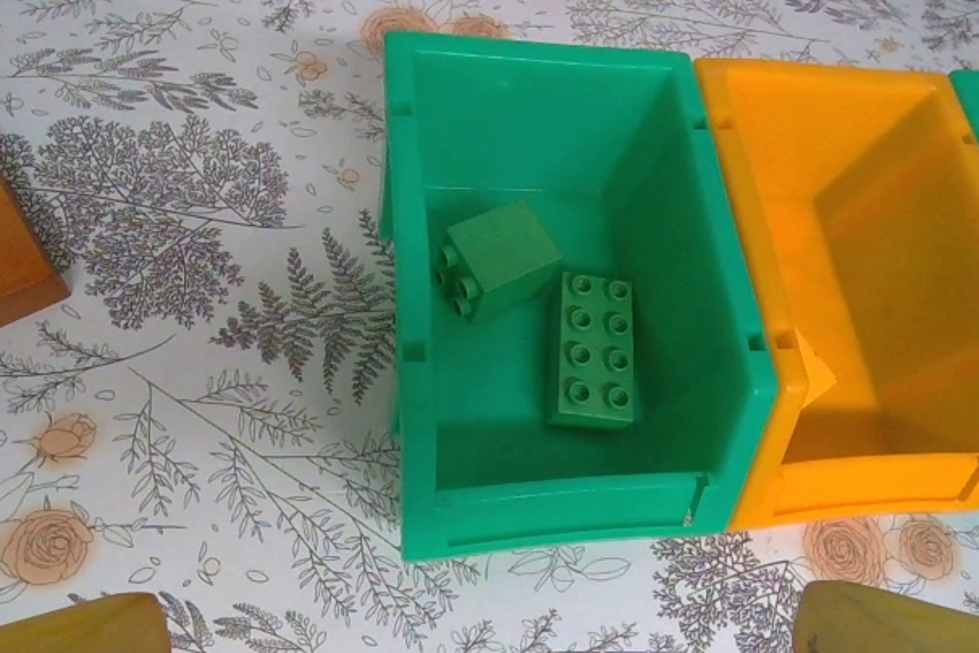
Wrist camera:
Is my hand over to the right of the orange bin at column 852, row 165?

no

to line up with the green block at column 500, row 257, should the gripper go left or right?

right

